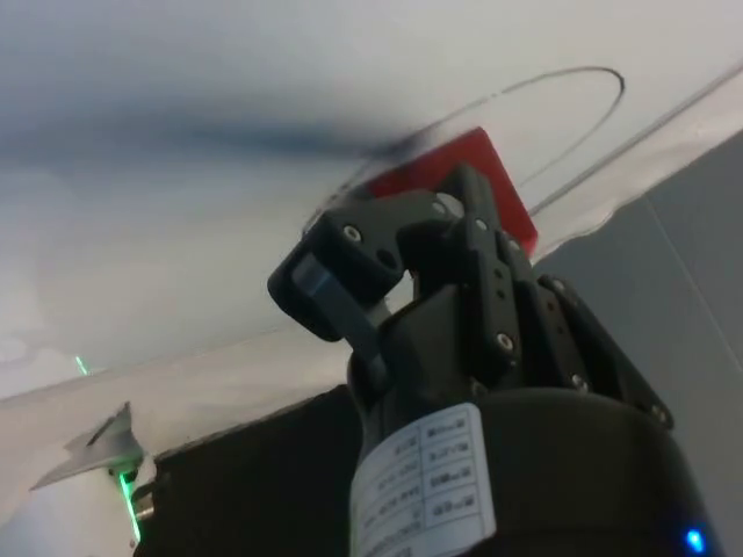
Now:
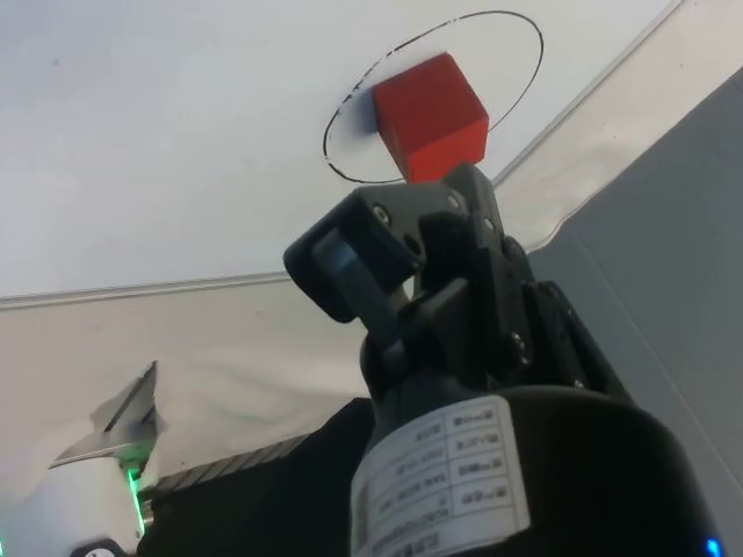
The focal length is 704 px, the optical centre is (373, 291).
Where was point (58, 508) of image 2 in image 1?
[42, 532]
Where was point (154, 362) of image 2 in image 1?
[127, 403]
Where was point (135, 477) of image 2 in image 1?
[128, 479]
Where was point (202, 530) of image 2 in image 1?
[213, 487]
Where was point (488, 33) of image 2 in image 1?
[544, 95]
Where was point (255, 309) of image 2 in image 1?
[242, 347]
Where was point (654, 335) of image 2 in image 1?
[703, 278]
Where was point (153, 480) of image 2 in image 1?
[150, 479]
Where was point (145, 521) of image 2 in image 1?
[145, 514]
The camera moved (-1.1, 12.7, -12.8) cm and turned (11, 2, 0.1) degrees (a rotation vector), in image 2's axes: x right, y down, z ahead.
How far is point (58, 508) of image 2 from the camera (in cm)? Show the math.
Same point in image 1: (42, 532)
Lens distortion: small
With the camera's turn undone = (42, 532) rotated by (-11, -2, -0.1) degrees = (-20, 703)
Parallax in y = 703 - 508 = 195 px
Pixels from centre = 703 - 291 = 412 px
Depth = (focal length * move down - pixels from centre * move ahead) / parallax = (704 * 12.7 - 412 * (-12.8)) / 195 = (8940.8 - (-5273.6)) / 195 = 14214.4 / 195 = 72.9 cm
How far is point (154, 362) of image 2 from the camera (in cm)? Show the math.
Same point in image 1: (127, 403)
Lens distortion: small
With the camera's turn undone = (127, 403) rotated by (-11, -2, -0.1) degrees = (86, 551)
Parallax in y = 551 - 362 = 189 px
Pixels from centre = 551 - 291 = 260 px
Depth = (focal length * move down - pixels from centre * move ahead) / parallax = (704 * 12.7 - 260 * (-12.8)) / 189 = (8940.8 - (-3328)) / 189 = 12268.8 / 189 = 64.9 cm
